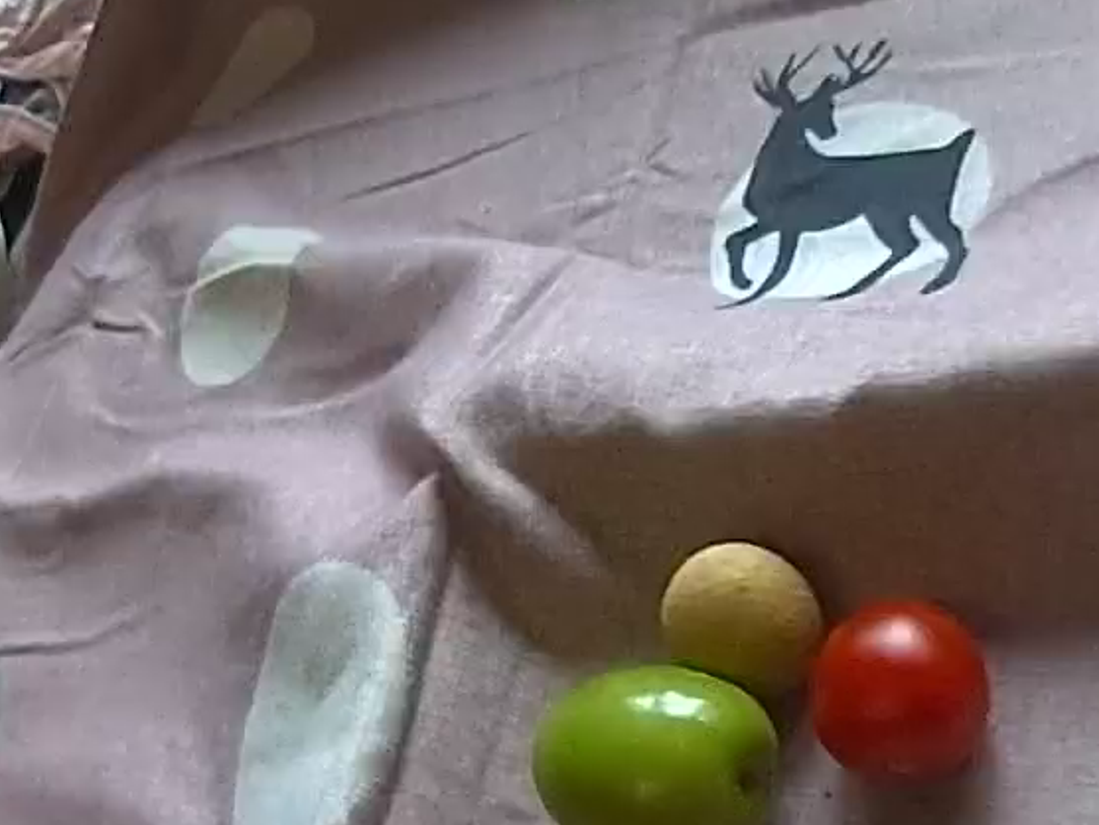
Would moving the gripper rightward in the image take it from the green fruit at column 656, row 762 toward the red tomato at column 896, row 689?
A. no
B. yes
B. yes
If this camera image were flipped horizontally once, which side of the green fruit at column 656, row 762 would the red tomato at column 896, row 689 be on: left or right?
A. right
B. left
B. left
